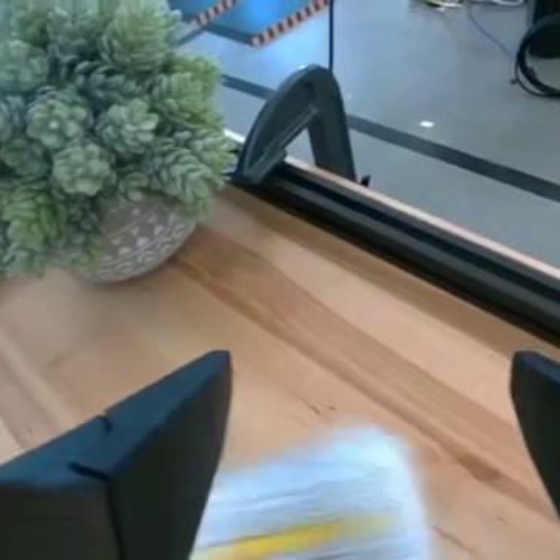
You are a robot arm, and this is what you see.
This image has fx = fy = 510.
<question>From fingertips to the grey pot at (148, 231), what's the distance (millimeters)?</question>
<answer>188 millimeters.</answer>
